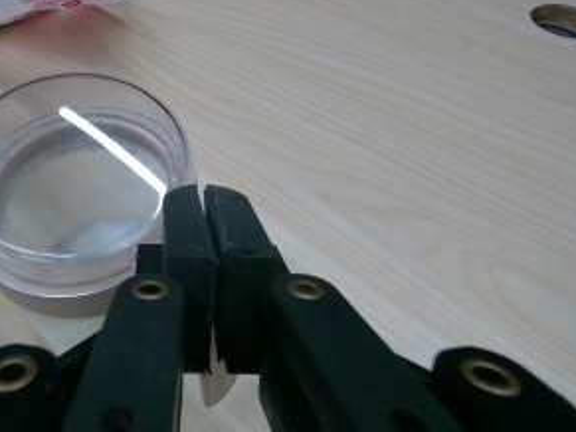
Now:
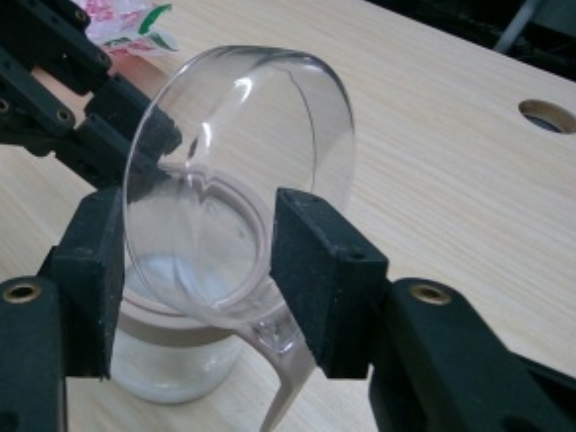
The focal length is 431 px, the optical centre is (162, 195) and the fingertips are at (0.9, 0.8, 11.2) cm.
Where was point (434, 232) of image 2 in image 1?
[424, 165]
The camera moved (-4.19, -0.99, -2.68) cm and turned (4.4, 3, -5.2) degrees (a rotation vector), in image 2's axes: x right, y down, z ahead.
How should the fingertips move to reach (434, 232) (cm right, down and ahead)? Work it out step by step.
Same point in image 1: (424, 165)
Lens distortion: small
Without the rotation = (424, 165) rotated by (-4.4, -3, 5.2) degrees = (394, 221)
Shift in x = 394 - 434 = -40 px
Pixels from centre = 394 - 162 = 232 px
Depth = (focal length · move right - pixels from centre · move ahead) / shift = (431 · (-4.19) - 232 · (-2.68)) / (-40) = (-1805.89 - (-621.76)) / (-40) = -1184.13 / (-40) = 29.6 cm
Right of the camera ≈ 18.9 cm
Down from the camera ≈ 2.6 cm
Offset = (right, down, depth) - fingertips = (18.9, 2.6, 29.6) - (0.9, 0.8, 11.2) = (18.0, 1.8, 18.4) cm
Between the fingers? no
